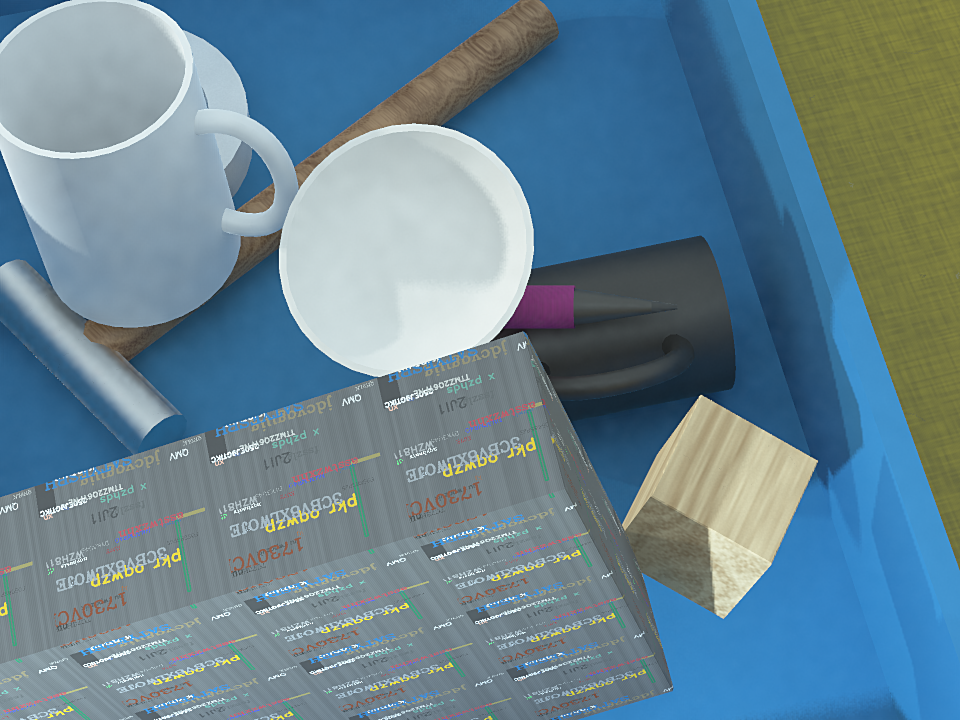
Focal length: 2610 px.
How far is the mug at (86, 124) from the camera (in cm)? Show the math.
True size ~ 14.1 cm
Opposite edges: (9, 35), (224, 282)
Size in pixels = sqrt((224 - 9)**2 + (282 - 35)**2) = 327 px
Distance = focal length * true size / size in pixels = 2610 * 14.1 / 327 = 112.5 cm
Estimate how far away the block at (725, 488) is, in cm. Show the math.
True size ~ 7.0 cm
Opposite edges: (670, 587), (760, 428)
Size in pixels = sqrt((760 - 670)**2 + (587 - 428)**2) = 183 px
Distance = focal length * true size / size in pixels = 2610 * 7.0 / 183 = 99.8 cm
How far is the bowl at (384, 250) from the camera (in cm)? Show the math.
True size ~ 10.4 cm
Opposite edges: (282, 283), (527, 205)
Size in pixels = sqrt((527 - 282)**2 + (283 - 205)**2) = 257 px
Distance = focal length * true size / size in pixels = 2610 * 10.4 / 257 = 105.6 cm
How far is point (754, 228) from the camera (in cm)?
113.4
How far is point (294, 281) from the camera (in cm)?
105.2
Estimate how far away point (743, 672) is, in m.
1.059
